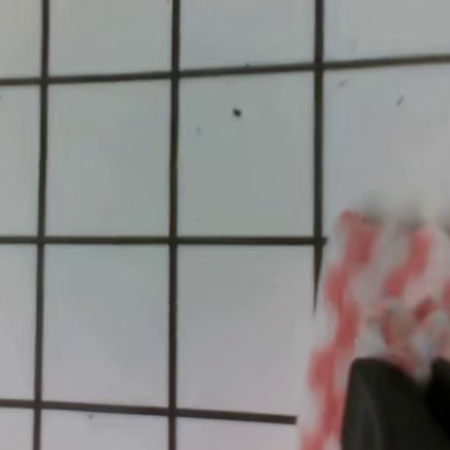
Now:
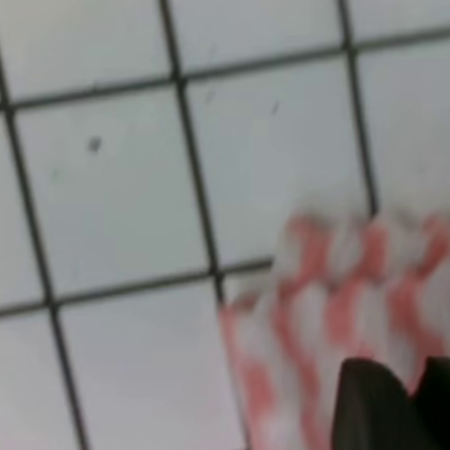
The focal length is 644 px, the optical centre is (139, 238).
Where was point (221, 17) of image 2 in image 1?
[368, 19]
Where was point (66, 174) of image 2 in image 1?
[208, 134]
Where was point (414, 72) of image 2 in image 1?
out of view
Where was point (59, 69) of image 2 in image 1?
[221, 48]
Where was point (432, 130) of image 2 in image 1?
out of view
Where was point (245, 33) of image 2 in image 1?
[388, 35]
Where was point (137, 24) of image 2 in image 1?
[292, 19]
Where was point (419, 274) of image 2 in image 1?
out of view
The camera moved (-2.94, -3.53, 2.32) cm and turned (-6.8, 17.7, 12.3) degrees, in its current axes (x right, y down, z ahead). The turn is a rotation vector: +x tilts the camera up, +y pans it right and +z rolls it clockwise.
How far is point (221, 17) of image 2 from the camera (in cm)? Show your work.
Match in image 1: (368, 19)
Lens distortion: small
Without the rotation = (368, 19) rotated by (6.8, -17.7, -12.3) degrees = (108, -81)
Disparity in x = 108 − 221 = -113 px
Pixels from centre = 108 − 139 = -31 px
Depth = (focal length × move right − pixels from centre × move ahead) / disparity = (644 × (-2.94) − (-31) × 2.32) / (-113) = (-1893.36 − (-71.92)) / (-113) = -1821.44 / (-113) = 16.1 cm
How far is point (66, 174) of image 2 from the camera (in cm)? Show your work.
Match in image 1: (208, 134)
Lens distortion: small
Without the rotation = (208, 134) rotated by (6.8, -17.7, -12.3) degrees = (-26, 60)
Disparity in y = 60 − 174 = -114 px
Pixels from centre = 60 − 238 = -178 px
Depth = (focal length × move down − pixels from centre × move ahead) / disparity = (644 × (-3.53) − (-178) × 2.32) / (-114) = (-2273.32 − (-412.96)) / (-114) = -1860.36 / (-114) = 16.3 cm
